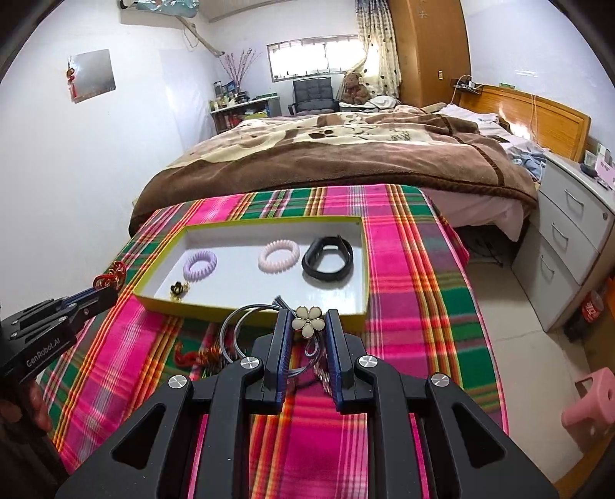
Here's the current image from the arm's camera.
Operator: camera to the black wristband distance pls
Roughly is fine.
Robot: About 27 cm.
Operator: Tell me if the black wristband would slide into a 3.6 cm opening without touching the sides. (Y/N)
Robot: N.
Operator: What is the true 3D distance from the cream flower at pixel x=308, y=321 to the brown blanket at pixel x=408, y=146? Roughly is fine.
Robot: About 91 cm.
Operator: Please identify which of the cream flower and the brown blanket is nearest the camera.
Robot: The cream flower.
